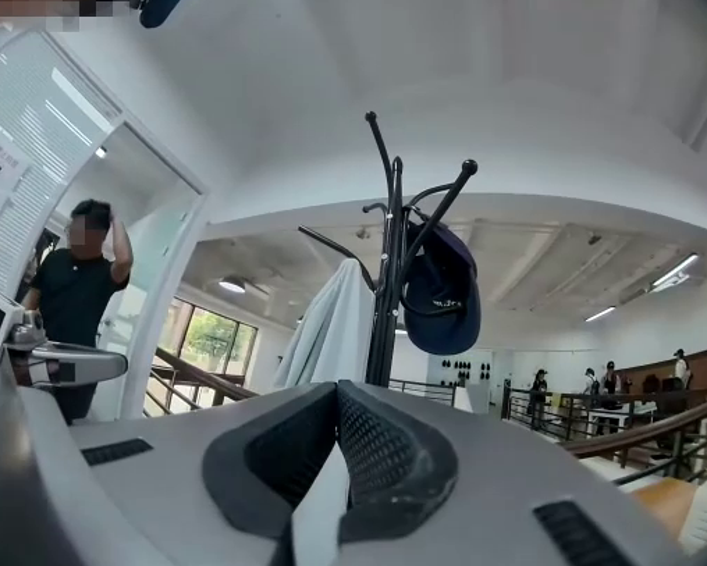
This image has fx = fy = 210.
**Question:** Quick check: how far is the point at (426, 99) from the rack at (386, 284)?
Options: 211.8 cm | 114.1 cm
**Answer:** 211.8 cm

**Question:** Quick check: how far is the point at (436, 96) from the cap at (441, 295)?
Options: 402.7 cm | 112.6 cm | 212.9 cm
**Answer:** 212.9 cm

**Question:** Quick check: how far is the point at (412, 125) from the point at (508, 278)?
Options: 251.3 cm | 433.0 cm
**Answer:** 433.0 cm

**Question:** Quick check: how far is the point at (423, 260) from the point at (380, 316)?
Options: 35.3 cm | 17.0 cm
**Answer:** 17.0 cm

**Question:** How far back from the lens is the rack at (386, 284)?
Options: 35.0 cm | 82.9 cm | 22.8 cm | 53.9 cm
**Answer:** 35.0 cm

